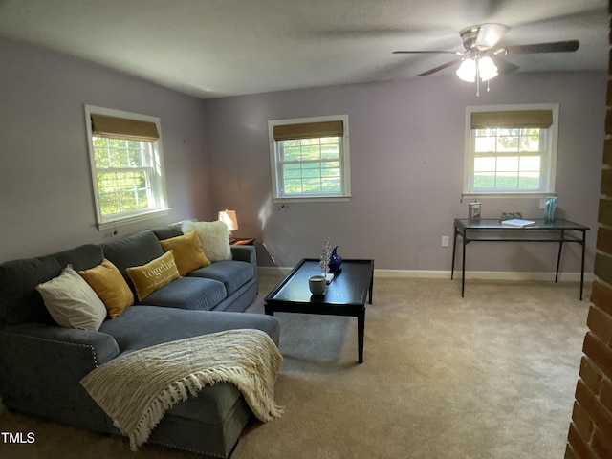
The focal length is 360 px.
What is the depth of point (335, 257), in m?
3.35
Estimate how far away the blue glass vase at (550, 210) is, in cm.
389.3
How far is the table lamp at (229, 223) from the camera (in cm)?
435.9
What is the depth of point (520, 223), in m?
3.73
